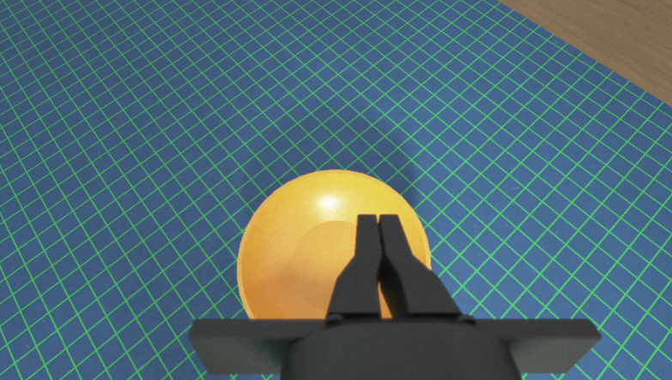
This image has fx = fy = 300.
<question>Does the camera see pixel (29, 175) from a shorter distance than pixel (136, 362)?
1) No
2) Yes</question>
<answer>1)</answer>
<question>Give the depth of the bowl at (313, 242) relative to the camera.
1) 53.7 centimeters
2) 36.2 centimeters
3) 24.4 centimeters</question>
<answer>3)</answer>
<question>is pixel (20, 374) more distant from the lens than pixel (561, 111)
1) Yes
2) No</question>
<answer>2)</answer>
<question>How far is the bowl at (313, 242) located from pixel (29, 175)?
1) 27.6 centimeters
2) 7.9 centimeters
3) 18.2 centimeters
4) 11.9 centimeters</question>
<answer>1)</answer>
